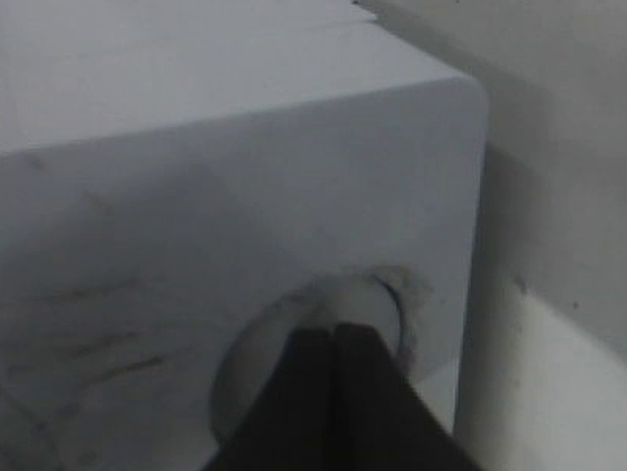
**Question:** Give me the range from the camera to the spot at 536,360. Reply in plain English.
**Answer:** From the lens, the spot at 536,360 is about 6 in away.

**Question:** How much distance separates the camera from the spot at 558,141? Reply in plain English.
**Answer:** Measured from the camera, the spot at 558,141 is 5 in away.

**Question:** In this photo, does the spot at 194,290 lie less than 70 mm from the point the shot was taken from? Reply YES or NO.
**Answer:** NO.

